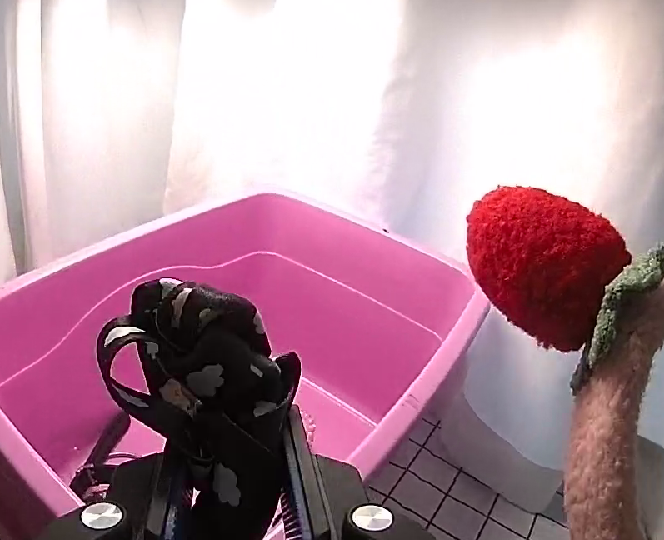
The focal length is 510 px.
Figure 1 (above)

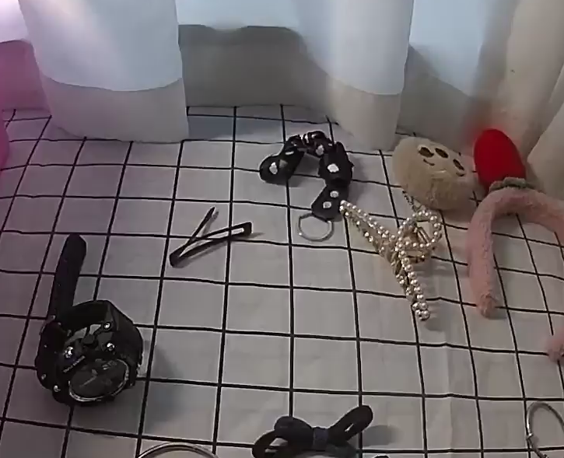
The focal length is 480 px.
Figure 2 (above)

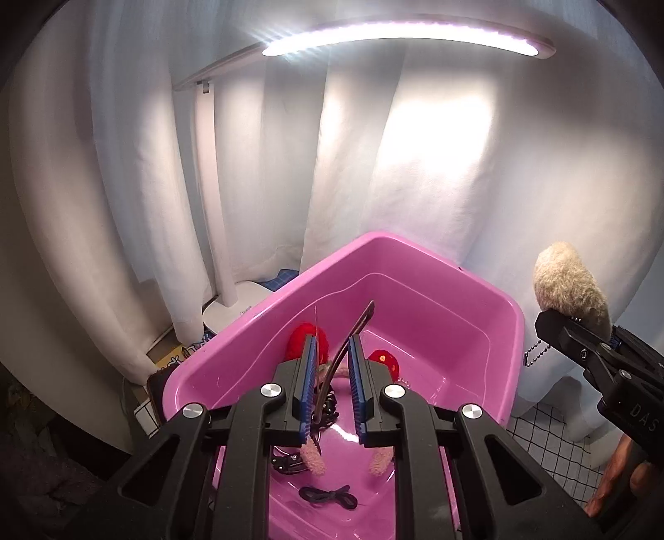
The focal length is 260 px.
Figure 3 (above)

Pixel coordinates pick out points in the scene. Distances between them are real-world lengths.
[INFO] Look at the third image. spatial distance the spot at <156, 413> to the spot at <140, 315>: 168 mm
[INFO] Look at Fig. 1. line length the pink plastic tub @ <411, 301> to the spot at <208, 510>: 372 mm
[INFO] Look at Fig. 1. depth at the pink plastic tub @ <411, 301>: 452 mm
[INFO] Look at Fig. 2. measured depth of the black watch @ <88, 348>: 243 mm
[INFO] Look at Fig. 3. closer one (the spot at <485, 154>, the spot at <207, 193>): the spot at <485, 154>
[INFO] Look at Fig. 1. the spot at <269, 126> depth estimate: 470 mm
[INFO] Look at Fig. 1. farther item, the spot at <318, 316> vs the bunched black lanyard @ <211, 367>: the spot at <318, 316>
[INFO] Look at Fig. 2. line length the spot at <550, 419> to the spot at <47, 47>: 502 mm
